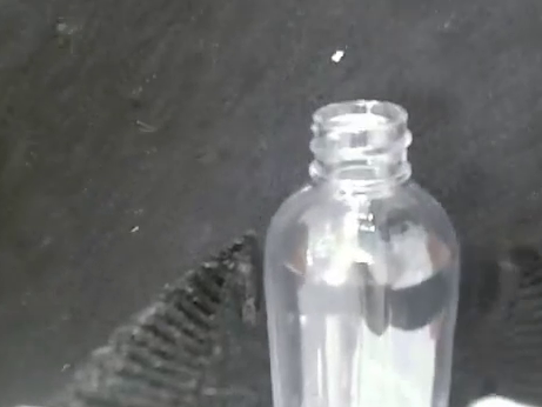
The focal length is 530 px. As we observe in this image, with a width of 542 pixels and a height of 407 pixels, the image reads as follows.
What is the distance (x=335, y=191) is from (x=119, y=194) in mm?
59

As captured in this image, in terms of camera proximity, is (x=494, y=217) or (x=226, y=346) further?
(x=494, y=217)

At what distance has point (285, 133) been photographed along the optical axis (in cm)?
12.8

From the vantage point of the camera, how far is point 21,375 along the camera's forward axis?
163mm

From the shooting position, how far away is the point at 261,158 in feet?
0.431

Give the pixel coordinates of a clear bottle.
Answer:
[361, 282]

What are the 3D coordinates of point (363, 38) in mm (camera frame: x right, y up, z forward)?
(21, 37, 118)

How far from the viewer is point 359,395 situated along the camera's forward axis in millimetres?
109

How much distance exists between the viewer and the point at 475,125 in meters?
0.125

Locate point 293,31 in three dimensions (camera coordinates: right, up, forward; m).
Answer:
(0.005, 0.039, 0.119)

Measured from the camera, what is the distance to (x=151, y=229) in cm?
14.1

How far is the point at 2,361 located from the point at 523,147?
6.11 inches

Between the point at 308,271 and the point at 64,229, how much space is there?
7.1cm

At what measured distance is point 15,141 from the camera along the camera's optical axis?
13.4cm

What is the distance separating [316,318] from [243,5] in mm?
69

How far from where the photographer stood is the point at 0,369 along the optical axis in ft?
0.534
